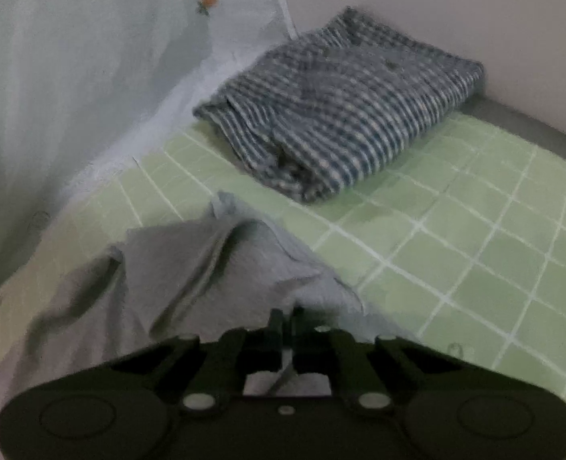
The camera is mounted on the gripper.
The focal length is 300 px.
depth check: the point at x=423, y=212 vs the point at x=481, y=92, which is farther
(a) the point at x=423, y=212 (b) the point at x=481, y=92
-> (b)
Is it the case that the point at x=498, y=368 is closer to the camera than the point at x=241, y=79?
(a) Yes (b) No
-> (a)
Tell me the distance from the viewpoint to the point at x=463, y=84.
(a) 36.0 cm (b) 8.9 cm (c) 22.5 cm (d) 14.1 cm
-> (c)
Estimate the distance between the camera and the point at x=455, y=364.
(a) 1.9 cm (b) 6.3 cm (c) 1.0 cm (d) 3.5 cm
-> (b)
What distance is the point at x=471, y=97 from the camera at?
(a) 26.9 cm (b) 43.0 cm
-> (a)
